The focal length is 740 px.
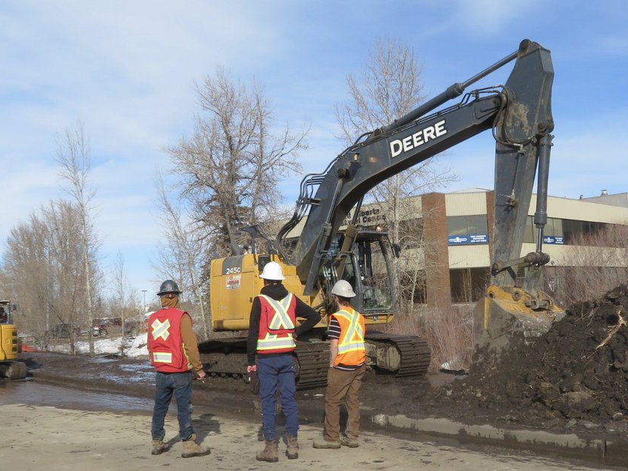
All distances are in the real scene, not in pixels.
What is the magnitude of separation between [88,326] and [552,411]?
2814 cm

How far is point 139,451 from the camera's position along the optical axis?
826cm

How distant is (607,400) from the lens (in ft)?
25.9

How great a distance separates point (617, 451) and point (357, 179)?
642cm

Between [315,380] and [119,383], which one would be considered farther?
[119,383]

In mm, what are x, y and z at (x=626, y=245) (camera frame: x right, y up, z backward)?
(11862, -369, -27386)

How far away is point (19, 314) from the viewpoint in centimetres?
3932

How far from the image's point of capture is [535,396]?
28.0 feet

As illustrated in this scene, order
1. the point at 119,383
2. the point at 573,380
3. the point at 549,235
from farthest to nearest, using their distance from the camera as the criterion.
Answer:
the point at 549,235, the point at 119,383, the point at 573,380

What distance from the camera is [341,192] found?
40.9 ft

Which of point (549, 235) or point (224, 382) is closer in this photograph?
point (224, 382)

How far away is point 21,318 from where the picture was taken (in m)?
38.8

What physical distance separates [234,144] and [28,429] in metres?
20.4

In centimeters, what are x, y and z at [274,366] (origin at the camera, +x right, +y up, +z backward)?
(-39, -131, -746)

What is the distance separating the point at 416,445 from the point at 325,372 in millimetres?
4758

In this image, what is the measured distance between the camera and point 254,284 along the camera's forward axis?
13613 mm

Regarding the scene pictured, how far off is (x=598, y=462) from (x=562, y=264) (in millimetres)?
25937

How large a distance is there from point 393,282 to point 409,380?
5.86ft

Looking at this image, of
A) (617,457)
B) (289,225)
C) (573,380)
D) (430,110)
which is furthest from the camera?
(289,225)

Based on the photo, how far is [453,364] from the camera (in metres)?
16.8

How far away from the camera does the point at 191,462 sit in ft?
24.9

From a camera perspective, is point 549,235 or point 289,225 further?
point 549,235

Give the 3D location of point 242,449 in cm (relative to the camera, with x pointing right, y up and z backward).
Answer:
(-78, -235, -823)
